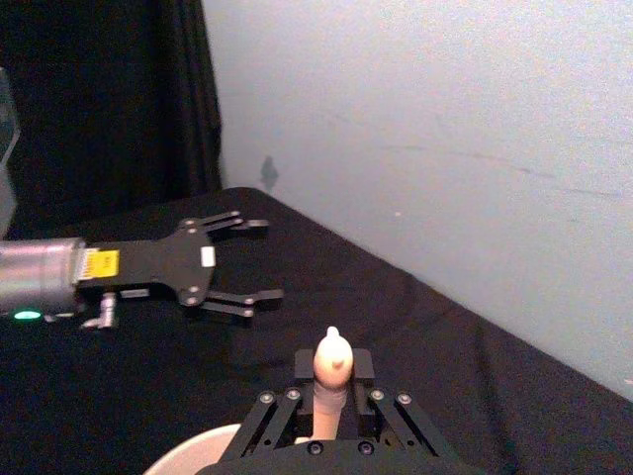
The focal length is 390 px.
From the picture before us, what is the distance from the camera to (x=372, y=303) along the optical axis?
46.6 centimetres

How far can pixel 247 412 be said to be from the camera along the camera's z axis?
334mm

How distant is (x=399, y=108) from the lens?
0.466 metres

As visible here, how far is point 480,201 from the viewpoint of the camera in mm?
414

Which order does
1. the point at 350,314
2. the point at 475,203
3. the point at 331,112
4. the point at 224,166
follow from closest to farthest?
the point at 475,203 < the point at 350,314 < the point at 331,112 < the point at 224,166

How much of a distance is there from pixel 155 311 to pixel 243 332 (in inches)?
4.59

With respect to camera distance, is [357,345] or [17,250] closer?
[17,250]

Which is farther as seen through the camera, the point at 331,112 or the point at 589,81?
the point at 331,112

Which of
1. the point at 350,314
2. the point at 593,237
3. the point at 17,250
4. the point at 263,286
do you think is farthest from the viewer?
the point at 263,286

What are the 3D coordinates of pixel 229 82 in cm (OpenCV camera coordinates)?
(-17.3, -31.7, 79.3)

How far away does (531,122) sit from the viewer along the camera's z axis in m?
0.349

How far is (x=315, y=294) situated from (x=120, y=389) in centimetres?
23.3

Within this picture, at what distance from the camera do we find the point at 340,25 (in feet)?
1.653

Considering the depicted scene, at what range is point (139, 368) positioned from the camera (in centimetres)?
37.9

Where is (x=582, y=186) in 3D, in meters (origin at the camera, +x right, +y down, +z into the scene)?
(0.229, -0.044, 0.330)

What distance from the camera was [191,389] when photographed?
35.6cm

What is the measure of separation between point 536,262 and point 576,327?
69mm

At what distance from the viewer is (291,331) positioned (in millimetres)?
427

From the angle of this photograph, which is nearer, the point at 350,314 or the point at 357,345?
the point at 357,345

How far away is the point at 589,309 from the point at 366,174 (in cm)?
30.4

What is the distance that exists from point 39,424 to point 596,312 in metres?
0.494

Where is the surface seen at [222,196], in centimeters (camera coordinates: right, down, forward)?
(-18.7, -8.4, 78.7)

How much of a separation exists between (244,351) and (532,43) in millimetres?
390
